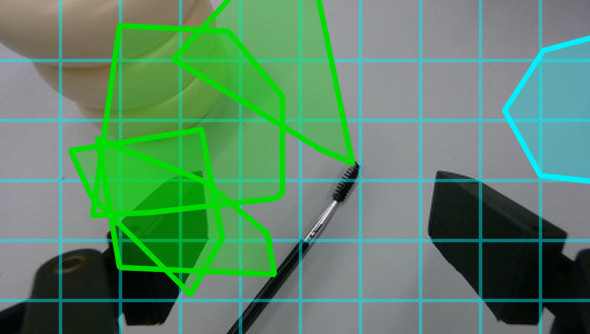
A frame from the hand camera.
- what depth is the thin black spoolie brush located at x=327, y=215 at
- Its depth is about 6.8 inches.
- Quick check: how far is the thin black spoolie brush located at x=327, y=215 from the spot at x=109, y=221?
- Looks like 5.1 inches.
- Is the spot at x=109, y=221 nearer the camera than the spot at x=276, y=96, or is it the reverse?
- Pretty sure it's the spot at x=109, y=221.
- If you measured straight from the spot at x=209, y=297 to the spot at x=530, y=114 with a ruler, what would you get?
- I'd say 9.1 inches.
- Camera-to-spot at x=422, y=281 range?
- About 6.2 inches.
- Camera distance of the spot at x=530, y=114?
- Roughly 7.8 inches.
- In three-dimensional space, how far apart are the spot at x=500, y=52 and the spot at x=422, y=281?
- Looks like 7.2 inches.
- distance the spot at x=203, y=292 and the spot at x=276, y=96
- Roughly 5.3 inches in a straight line.
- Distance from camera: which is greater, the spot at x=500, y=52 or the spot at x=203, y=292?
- That would be the spot at x=500, y=52.
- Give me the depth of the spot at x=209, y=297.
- Looks like 6.3 inches.
